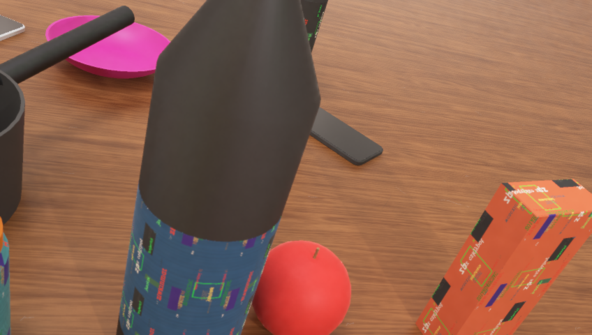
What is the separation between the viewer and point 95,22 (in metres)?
0.561

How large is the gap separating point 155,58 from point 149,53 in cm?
1.9

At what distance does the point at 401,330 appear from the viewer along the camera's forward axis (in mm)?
491

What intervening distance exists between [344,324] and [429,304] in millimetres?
79

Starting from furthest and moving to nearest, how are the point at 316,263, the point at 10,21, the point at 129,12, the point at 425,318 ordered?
the point at 10,21
the point at 129,12
the point at 425,318
the point at 316,263

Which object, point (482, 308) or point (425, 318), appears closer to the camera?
point (482, 308)

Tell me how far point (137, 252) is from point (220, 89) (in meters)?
0.127

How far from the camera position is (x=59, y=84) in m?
0.663

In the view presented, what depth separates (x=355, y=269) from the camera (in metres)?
0.540

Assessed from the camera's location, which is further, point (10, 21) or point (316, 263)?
point (10, 21)

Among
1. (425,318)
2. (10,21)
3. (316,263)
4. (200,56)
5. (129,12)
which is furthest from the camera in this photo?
(10,21)

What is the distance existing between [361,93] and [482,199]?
0.918 feet

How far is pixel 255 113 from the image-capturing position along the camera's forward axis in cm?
25.1

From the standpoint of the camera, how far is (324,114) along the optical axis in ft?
2.553

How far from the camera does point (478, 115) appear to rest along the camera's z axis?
3.154ft

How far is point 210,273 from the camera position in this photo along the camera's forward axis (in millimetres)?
307

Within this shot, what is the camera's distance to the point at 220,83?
248 mm

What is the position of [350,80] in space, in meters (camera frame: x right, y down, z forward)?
(0.093, -0.149, 0.927)

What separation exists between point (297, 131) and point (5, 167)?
0.282 metres

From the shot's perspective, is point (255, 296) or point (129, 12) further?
point (129, 12)

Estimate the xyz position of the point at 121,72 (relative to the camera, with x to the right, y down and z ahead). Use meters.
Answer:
(-0.217, -0.118, 0.669)

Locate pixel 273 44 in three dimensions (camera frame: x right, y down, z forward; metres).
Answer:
(-0.010, -0.057, 0.249)

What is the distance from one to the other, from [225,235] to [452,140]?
62.7 centimetres
